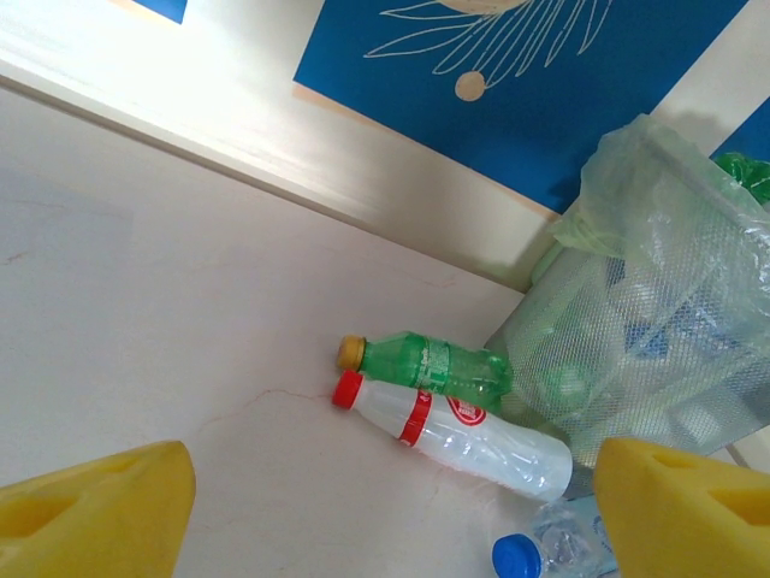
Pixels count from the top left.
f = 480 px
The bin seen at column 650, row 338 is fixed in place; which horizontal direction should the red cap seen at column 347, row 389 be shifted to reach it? right
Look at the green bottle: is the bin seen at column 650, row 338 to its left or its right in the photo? right
